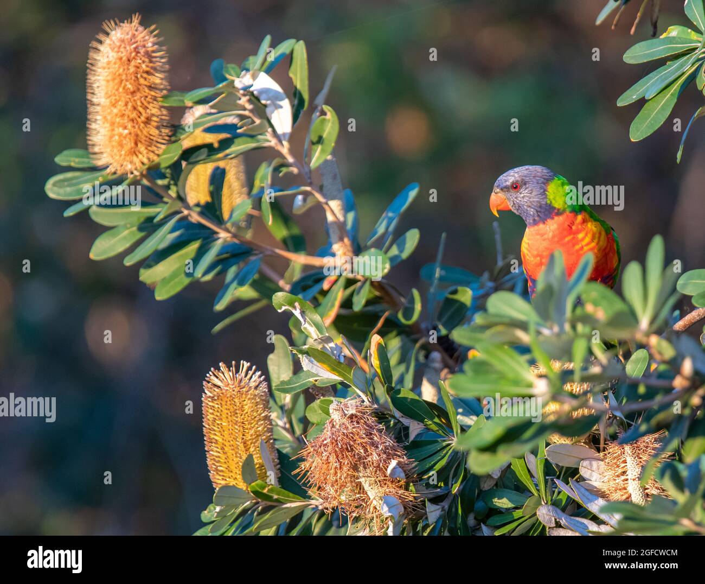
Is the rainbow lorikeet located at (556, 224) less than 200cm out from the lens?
Yep.
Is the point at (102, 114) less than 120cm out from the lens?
Yep.
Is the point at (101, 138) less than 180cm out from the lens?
Yep.
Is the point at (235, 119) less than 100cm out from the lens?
Yep.
